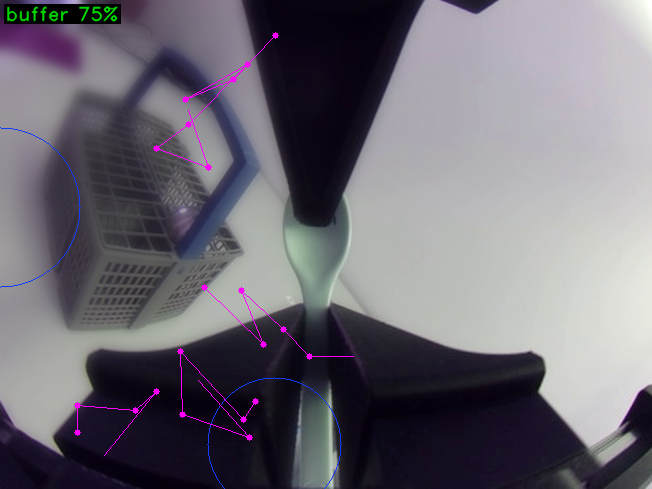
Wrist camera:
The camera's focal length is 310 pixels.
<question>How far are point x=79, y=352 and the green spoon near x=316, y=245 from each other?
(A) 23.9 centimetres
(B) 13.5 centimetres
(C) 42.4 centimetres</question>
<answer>A</answer>
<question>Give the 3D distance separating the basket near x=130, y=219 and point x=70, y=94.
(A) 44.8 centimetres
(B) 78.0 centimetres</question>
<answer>A</answer>
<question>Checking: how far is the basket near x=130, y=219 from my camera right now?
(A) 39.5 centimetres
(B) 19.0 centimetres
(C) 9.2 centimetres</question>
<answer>B</answer>
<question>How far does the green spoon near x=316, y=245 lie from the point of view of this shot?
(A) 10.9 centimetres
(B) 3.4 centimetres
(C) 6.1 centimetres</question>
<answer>A</answer>
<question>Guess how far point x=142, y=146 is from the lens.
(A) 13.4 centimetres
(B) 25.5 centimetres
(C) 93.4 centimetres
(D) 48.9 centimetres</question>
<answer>B</answer>
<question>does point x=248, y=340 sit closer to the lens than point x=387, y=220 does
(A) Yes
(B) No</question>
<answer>A</answer>
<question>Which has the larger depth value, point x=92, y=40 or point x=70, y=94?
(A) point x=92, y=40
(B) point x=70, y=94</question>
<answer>A</answer>
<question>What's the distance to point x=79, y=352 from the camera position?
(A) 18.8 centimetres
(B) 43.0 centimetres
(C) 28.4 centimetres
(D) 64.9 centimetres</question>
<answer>A</answer>
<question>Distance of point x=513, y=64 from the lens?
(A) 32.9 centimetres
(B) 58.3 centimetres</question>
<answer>B</answer>
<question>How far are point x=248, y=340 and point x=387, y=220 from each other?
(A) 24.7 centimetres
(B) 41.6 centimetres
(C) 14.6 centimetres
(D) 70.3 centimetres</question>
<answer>D</answer>
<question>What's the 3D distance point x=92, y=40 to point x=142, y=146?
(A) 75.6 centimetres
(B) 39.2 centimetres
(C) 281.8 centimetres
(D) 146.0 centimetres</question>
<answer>A</answer>
